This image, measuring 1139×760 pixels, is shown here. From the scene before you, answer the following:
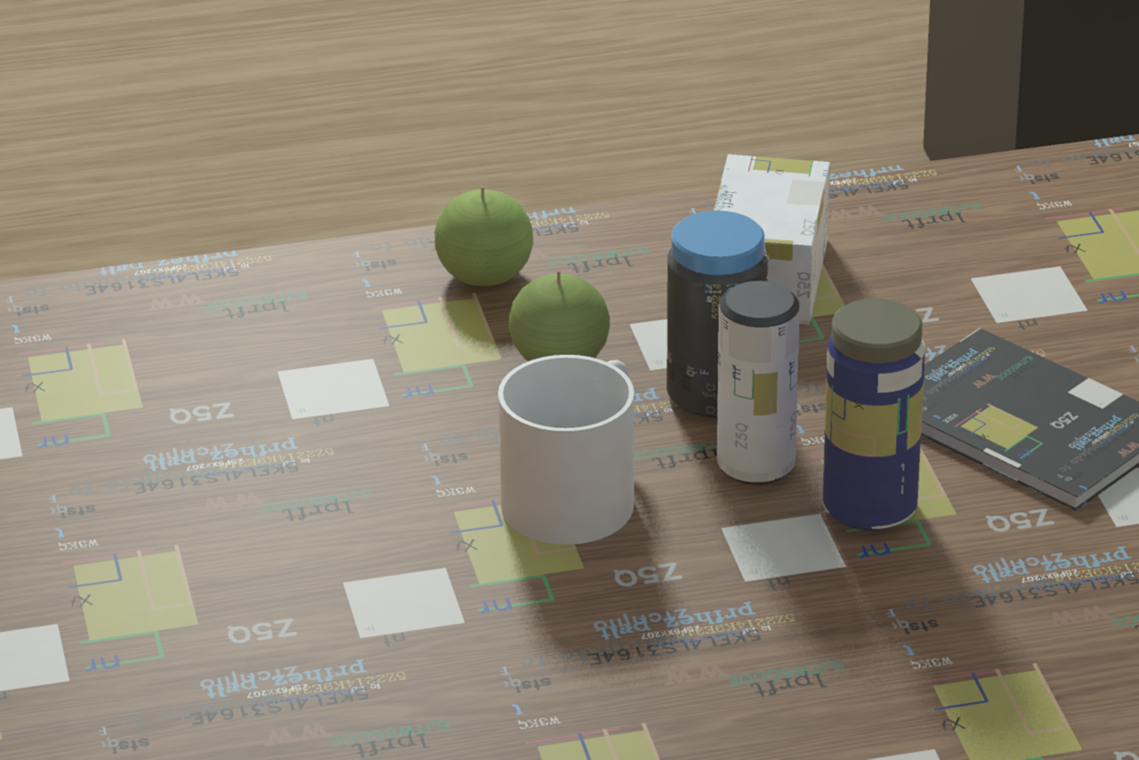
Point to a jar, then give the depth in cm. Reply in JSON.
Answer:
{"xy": [697, 294], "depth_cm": 272.9}

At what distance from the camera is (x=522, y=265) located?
2915 mm

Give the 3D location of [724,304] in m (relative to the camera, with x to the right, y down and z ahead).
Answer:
(0.102, -0.050, 2.663)

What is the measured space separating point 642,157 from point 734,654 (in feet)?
6.552

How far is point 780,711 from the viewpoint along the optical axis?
2520 mm

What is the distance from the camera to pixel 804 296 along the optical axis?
2871 millimetres

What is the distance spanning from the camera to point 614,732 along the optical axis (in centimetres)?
250.4

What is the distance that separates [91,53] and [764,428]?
2.187m

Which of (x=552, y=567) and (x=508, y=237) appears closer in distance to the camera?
(x=552, y=567)

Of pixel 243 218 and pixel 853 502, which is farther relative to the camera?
pixel 243 218

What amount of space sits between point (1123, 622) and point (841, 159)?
1.961 meters

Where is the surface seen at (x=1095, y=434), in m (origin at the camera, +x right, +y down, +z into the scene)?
(0.358, 0.037, 2.747)

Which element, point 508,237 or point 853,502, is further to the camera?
point 508,237

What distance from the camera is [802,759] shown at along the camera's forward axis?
2481 millimetres

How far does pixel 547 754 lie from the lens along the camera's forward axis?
8.160 feet

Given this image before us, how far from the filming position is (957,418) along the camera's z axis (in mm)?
2765

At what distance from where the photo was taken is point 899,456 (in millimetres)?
2642

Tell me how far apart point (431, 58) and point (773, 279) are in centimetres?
189.2
